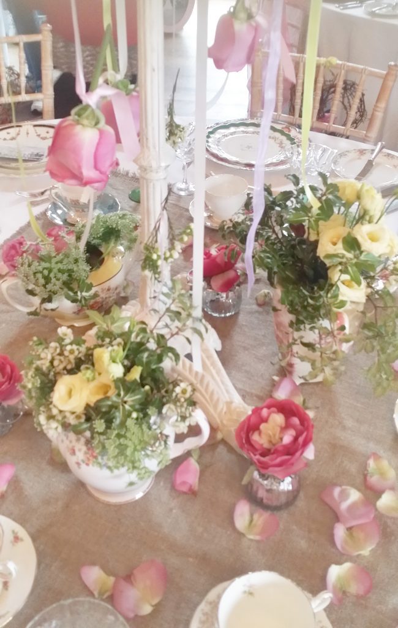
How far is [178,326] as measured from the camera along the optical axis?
69 cm

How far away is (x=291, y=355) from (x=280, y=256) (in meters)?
0.16

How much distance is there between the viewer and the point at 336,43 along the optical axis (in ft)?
6.91

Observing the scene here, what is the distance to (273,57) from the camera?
48 cm

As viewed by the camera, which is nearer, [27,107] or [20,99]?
[20,99]

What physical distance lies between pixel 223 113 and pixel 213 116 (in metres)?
0.06

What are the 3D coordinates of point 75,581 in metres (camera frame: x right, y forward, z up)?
(-0.14, 0.58, -0.29)

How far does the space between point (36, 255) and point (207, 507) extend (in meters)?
0.46

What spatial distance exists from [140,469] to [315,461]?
0.25 metres

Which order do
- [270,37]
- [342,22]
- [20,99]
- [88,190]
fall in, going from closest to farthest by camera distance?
[270,37], [88,190], [20,99], [342,22]

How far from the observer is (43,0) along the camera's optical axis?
9.61ft

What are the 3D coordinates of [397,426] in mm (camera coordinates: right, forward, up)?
(276, 745, -157)

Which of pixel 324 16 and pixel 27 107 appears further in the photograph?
pixel 27 107

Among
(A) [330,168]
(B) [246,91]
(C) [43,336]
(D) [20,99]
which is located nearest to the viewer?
(C) [43,336]

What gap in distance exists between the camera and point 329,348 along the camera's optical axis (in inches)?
27.5

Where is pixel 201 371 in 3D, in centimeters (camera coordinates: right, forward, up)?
(0, 75, -8)

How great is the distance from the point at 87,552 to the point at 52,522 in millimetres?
60

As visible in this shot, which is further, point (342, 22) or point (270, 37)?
point (342, 22)

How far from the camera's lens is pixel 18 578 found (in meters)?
0.57

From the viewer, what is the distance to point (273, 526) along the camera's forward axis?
63cm

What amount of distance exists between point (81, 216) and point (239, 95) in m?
2.79

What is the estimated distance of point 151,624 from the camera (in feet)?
1.81

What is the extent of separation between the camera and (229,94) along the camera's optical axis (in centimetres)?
352
